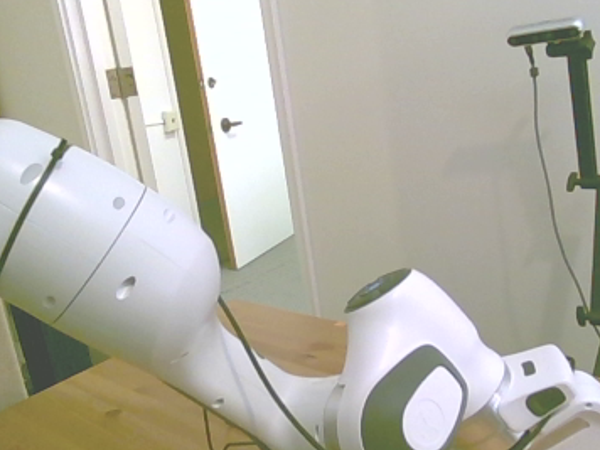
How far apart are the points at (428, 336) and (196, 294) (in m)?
0.199
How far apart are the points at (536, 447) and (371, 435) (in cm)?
19.3
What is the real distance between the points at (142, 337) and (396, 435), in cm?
19.3
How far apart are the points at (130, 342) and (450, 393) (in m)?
0.241
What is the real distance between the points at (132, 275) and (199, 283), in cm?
4.8
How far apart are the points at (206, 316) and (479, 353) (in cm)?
23.5
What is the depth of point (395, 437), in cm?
47.5
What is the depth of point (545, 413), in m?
0.553
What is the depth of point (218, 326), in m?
0.537
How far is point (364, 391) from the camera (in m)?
0.494
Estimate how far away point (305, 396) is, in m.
0.561
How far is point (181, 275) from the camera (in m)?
0.420
